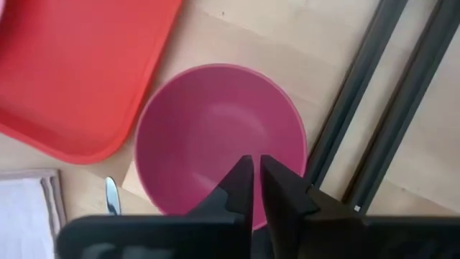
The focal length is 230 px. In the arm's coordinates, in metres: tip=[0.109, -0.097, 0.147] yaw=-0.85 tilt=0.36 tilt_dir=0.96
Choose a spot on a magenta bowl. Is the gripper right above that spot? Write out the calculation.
Magenta bowl: pixel (219, 116)
Going straight down, the gripper lands at: (251, 144)
Offset right in the image ≈ -0.035 m
Offset up in the image ≈ 0.031 m
Image right, in the arm's axes = (cos(yaw), sin(yaw)) = (cos(-0.85), sin(-0.85)) = (0.660, -0.751)
Image up, in the arm's axes = (-sin(yaw), cos(yaw)) = (0.751, 0.660)
Move = offset right × image right + offset up × image up = -0.035 × (0.660, -0.751) + 0.031 × (0.751, 0.660) = (0.000, 0.047) m
Target = tip + move = (0.109, -0.097) + (0.000, 0.047) = (0.109, -0.050) m
Length of the move = √(0.000² + 0.047²) = 0.047 m
Lined up (within 0.02 m)? 0.047 ≥ 0.02, so no
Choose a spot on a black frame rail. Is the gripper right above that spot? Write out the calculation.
Black frame rail: pixel (441, 26)
Going straight down, the gripper lands at: (251, 144)
Offset right in the image ≈ 0.188 m
Offset up in the image ≈ 0.120 m
Image right, in the arm's axes = (cos(yaw), sin(yaw)) = (cos(-0.85), sin(-0.85)) = (0.660, -0.751)
Image up, in the arm's axes = (-sin(yaw), cos(yaw)) = (0.751, 0.660)
Move = offset right × image right + offset up × image up = 0.188 × (0.660, -0.751) + 0.120 × (0.751, 0.660) = (0.214, -0.062) m
Target = tip + move = (0.109, -0.097) + (0.214, -0.062) = (0.323, -0.159) m
Length of the move = √(0.214² + (-0.062)²) = 0.223 m
Lined up (within 0.02 m)? 0.223 ≥ 0.02, so no
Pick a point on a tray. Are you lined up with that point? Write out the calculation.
Tray: pixel (82, 45)
Going straight down, the gripper lands at: (251, 144)
Offset right in the image ≈ -0.203 m
Offset up in the image ≈ 0.116 m
Image right, in the arm's axes = (cos(yaw), sin(yaw)) = (cos(-0.85), sin(-0.85)) = (0.660, -0.751)
Image up, in the arm's axes = (-sin(yaw), cos(yaw)) = (0.751, 0.660)
Move = offset right × image right + offset up × image up = -0.203 × (0.660, -0.751) + 0.116 × (0.751, 0.660) = (-0.047, 0.229) m
Target = tip + move = (0.109, -0.097) + (-0.047, 0.229) = (0.062, 0.132) m
Length of the move = √((-0.047)² + 0.229²) = 0.234 m
Lined up (within 0.02 m)? 0.234 ≥ 0.02, so no
